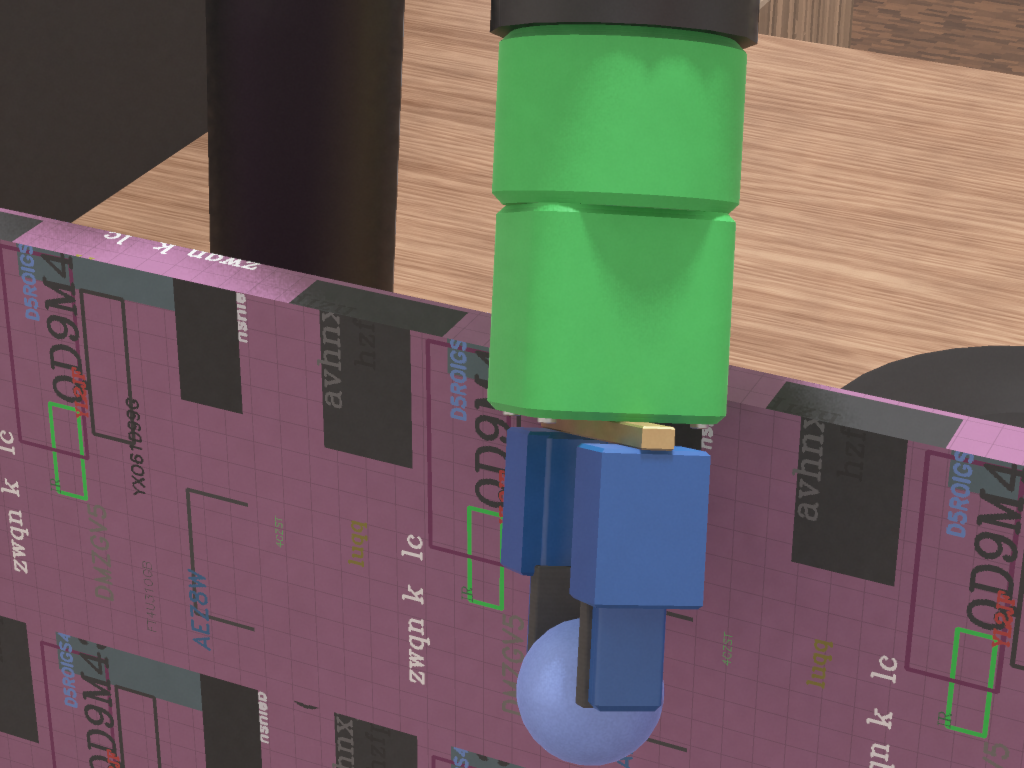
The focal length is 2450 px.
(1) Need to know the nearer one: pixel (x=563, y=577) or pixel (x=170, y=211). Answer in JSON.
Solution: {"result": "pixel (x=563, y=577)"}
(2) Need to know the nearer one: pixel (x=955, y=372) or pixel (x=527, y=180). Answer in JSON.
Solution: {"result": "pixel (x=527, y=180)"}
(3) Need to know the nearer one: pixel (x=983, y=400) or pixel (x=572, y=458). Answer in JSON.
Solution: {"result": "pixel (x=572, y=458)"}
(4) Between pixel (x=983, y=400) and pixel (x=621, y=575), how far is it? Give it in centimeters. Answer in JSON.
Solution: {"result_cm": 78.2}
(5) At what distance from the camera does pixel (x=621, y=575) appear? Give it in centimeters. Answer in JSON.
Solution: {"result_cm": 61.6}
